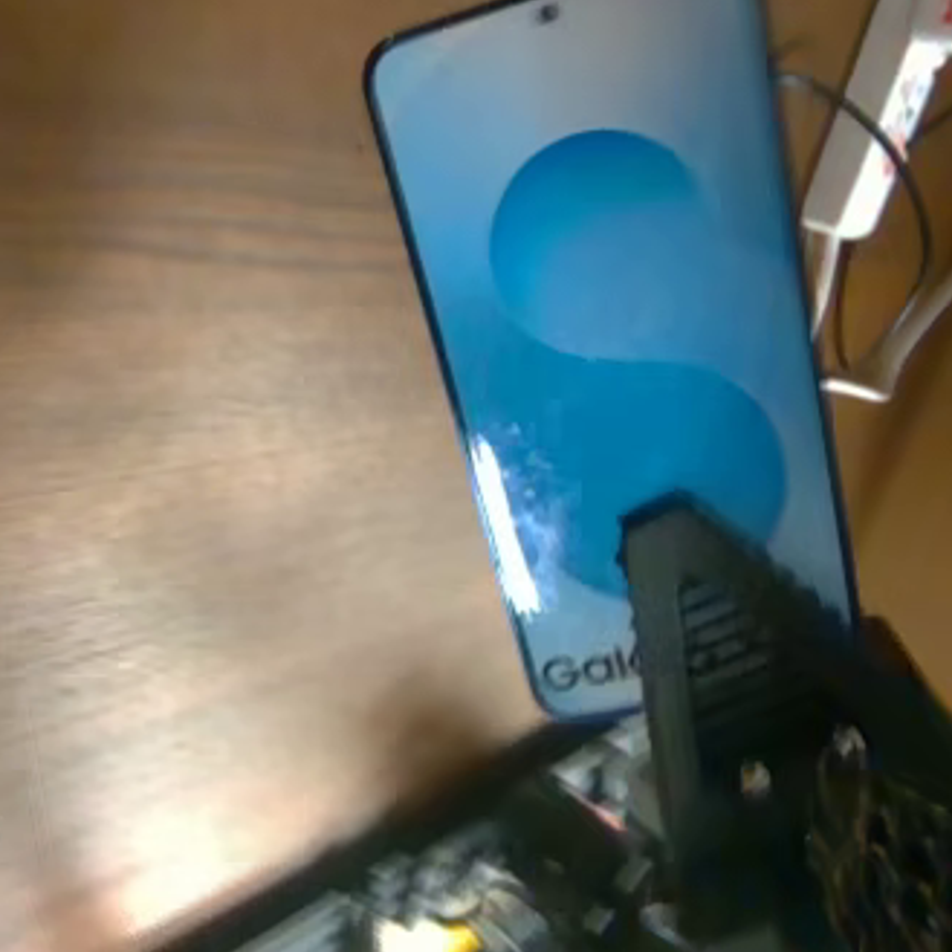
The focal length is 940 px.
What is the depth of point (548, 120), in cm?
17.7
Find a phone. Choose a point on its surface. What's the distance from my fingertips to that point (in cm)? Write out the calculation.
Where the fingertips would meet: at (388, 791), depth: about 9.5 cm
Phone: at (574, 105), depth: about 17.5 cm
Ahead = object depth - fingertip depth = 17.5 - 9.5 = 8.0 cm
Right of the fingertips: about 3.4 cm
Down from the fingertips: about -10.0 cm
Distance = sqrt(ahead^2 + right^2 + down^2) = sqrt(8.0^2 + 3.4^2 + (-10.0)^2) = 13.2 cm
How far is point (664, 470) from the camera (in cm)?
19.9
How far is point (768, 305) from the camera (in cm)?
18.5
